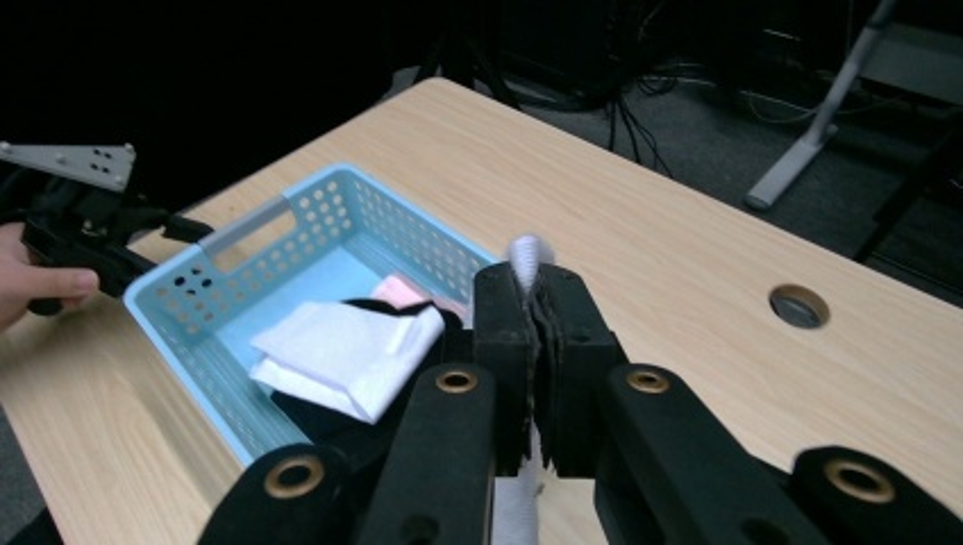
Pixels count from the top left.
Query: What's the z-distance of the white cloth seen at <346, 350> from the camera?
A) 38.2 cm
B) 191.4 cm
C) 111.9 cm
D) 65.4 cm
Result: A)
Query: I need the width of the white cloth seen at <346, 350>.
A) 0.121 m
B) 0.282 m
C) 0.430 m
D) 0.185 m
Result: A)
